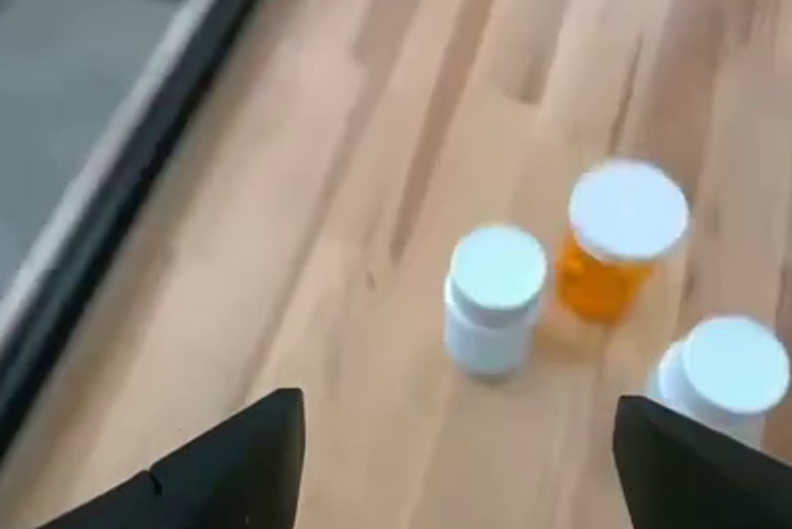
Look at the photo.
Using the pill bottle located at [628, 212] as the origin, is the wide white cap located at [734, 361] up or down along the image's vertical axis?
Answer:
Down
Are the fingertips left or right of the pill bottle located at [628, 212] from this viewpoint?
Answer:
Left
The gripper won't move. Which way, right or left in this image, does the wide white cap located at [734, 361] have to travel to get in line with it?
Answer:
Left
